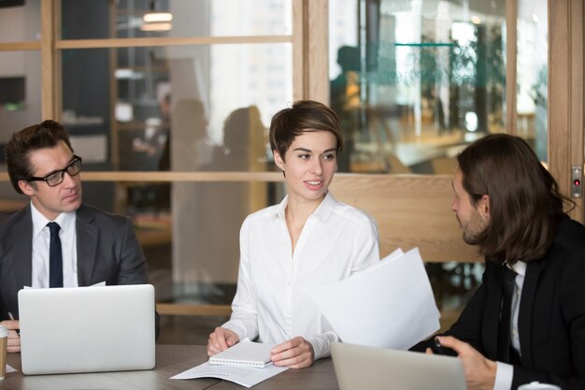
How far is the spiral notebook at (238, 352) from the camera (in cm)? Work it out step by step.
Edge pixels: (209, 358), (271, 362)
True size ≈ 17.2 cm
Size in the image = √((271 - 209)² + (362 - 358)²) = 62 px
Focal length ≈ 860 px
Depth = focal length × true size / size in the image = 860 × 17.2 / 62 = 238.6 cm
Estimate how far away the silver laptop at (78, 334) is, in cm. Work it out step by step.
Edge pixels: (19, 331), (155, 325)
True size ≈ 35.9 cm
Size in the image = √((155 - 19)² + (331 - 325)²) = 136 px
Depth = focal length × true size / size in the image = 860 × 35.9 / 136 = 227.0 cm
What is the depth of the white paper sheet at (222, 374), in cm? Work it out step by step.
Edge pixels: (170, 378), (286, 368)
True size ≈ 30.5 cm
Size in the image = √((286 - 170)² + (378 - 368)²) = 116 px
Depth = focal length × true size / size in the image = 860 × 30.5 / 116 = 226.1 cm
